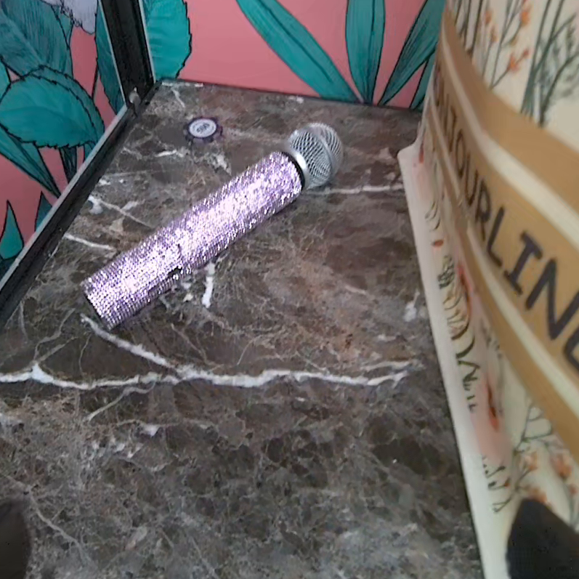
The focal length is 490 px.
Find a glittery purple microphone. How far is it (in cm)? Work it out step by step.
Pixel: (188, 242)
Edges: (92, 304), (338, 139)
Size in the image = √((338 - 92)² + (304 - 139)²) = 296 px
Physical size ≈ 22.7 cm
Depth = focal length × physical size / size in the image = 490 × 22.7 / 296 = 37.6 cm
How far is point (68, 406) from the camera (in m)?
0.309
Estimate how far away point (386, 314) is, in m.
0.350
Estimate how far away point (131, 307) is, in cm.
33.3
